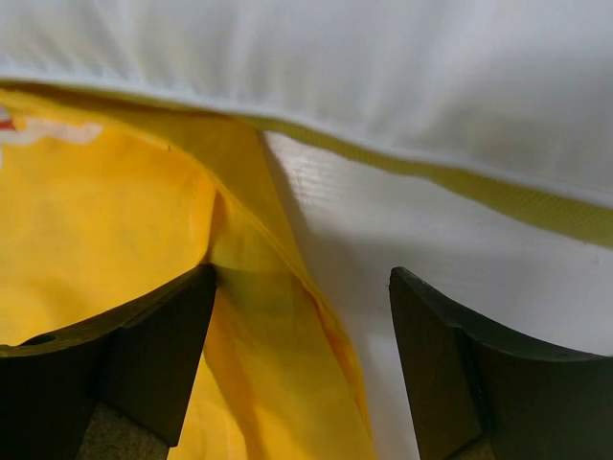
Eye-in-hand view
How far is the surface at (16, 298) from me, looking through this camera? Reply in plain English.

The distance between the lens and the surface at (16, 298) is 16.6 centimetres.

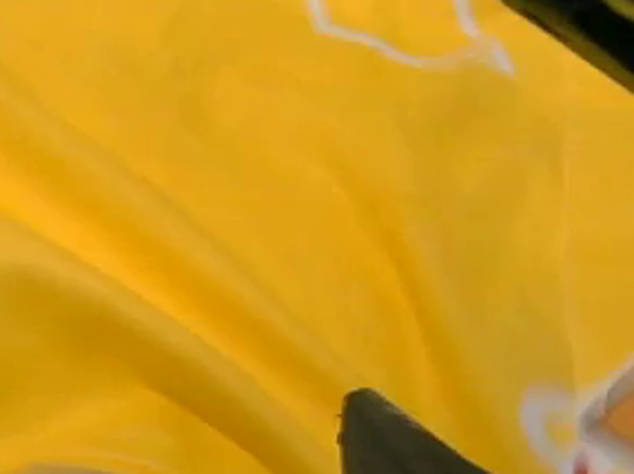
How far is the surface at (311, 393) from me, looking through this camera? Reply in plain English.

The distance between the lens and the surface at (311, 393) is 31.4 centimetres.

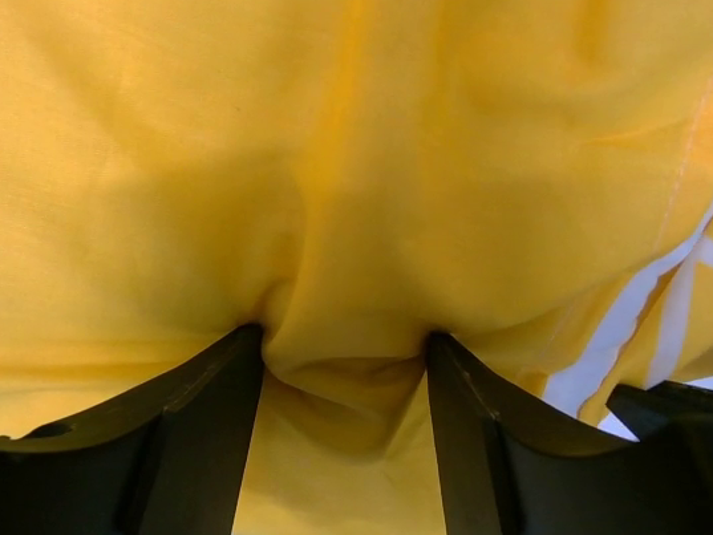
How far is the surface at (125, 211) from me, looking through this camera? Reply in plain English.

The distance between the lens and the surface at (125, 211) is 11.9 centimetres.

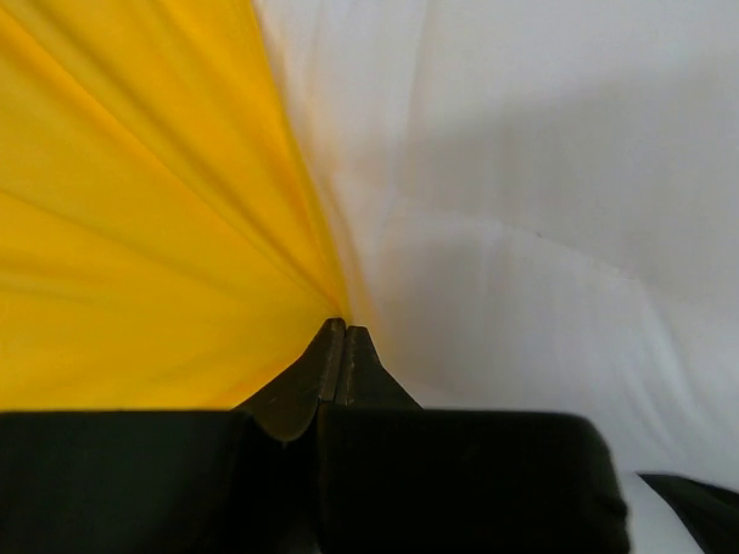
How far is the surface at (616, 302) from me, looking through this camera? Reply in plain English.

The distance between the lens and the surface at (616, 302) is 16.7 centimetres.

